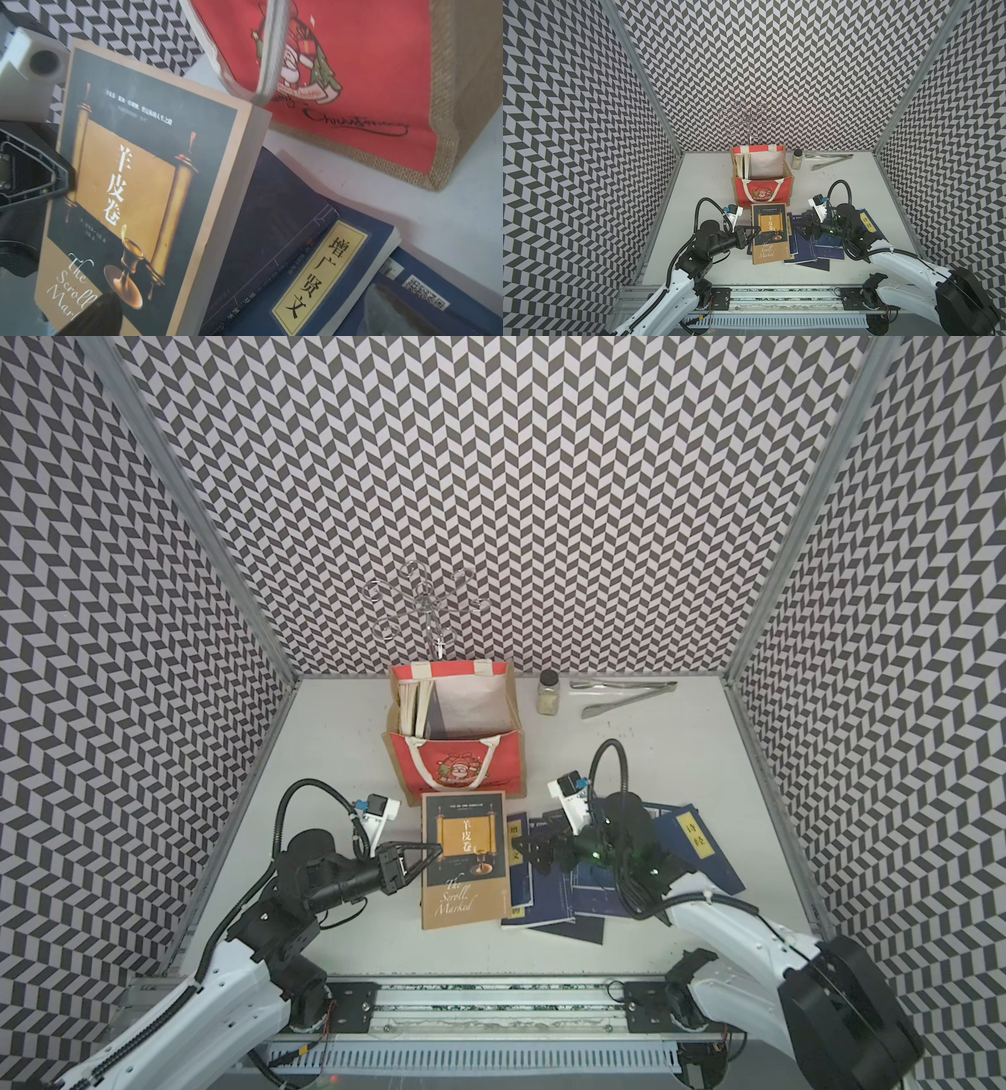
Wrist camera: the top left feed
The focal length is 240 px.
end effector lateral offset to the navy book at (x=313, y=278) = 70 millimetres right.
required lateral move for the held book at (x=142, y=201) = Left.
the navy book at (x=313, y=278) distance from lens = 193 millimetres.
